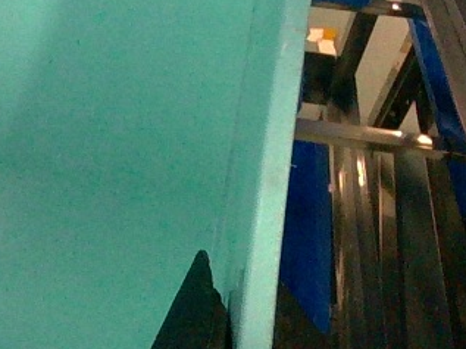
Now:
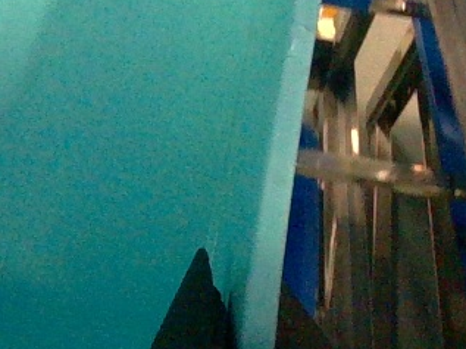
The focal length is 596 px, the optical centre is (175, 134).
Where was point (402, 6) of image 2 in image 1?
[396, 7]
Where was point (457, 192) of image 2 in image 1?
[456, 153]
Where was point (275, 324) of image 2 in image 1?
on the gripper
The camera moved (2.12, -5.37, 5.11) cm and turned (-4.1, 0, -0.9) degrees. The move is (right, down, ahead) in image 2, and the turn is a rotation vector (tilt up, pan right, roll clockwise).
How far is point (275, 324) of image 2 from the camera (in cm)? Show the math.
In image 1: it moves with the camera, so can't triangulate
Estimated depth ≈ 7.7 cm
